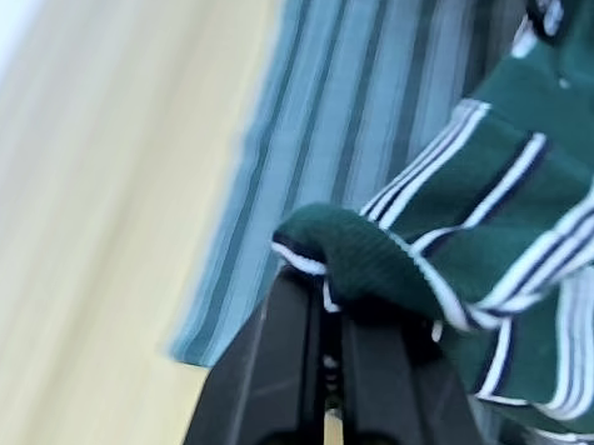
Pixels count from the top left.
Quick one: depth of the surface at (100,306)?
That's 32.1 centimetres.
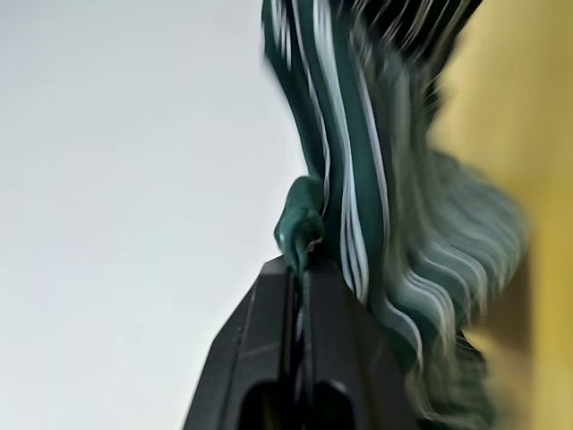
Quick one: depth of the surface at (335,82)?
That's 10.5 centimetres.
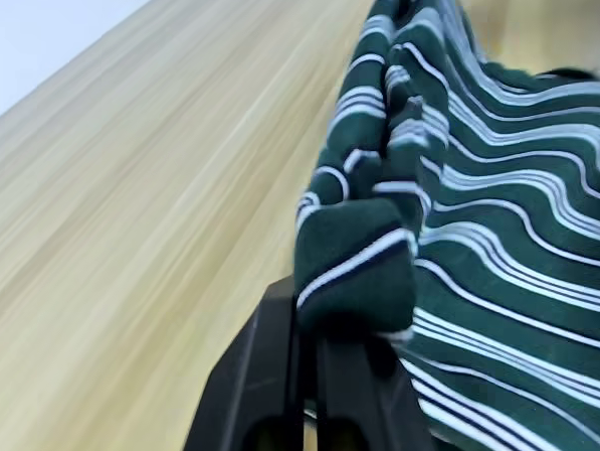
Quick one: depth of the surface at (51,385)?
That's 19.6 centimetres.
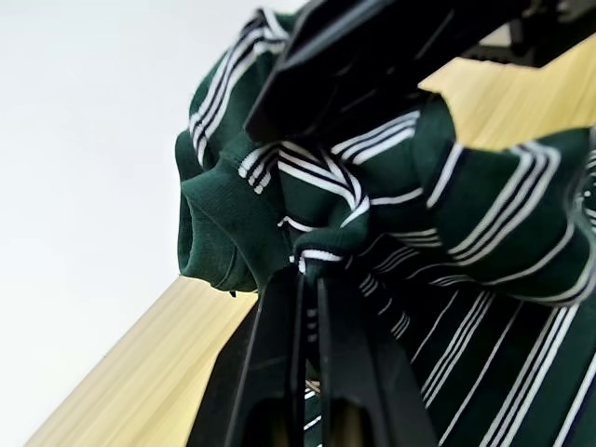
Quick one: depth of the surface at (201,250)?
That's 13.2 centimetres.
